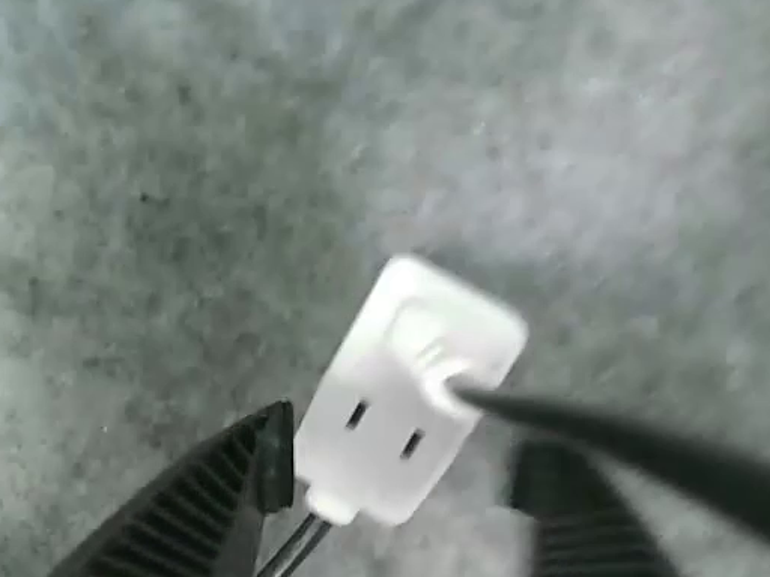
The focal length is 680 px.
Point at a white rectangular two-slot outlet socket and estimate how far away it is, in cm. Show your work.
Location: (408, 386)
Opposite edges: (333, 521), (466, 284)
Apparent span = √((466 − 333)² + (521 − 284)²) = 272 px
Physical span ≈ 5.9 cm
Distance from the camera = focal length × physical span / apparent span = 680 × 5.9 / 272 = 14.8 cm
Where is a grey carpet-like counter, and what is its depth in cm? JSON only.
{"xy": [86, 138], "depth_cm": 15.1}
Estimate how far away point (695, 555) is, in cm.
15.0
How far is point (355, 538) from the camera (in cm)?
15.7
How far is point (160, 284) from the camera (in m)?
0.151
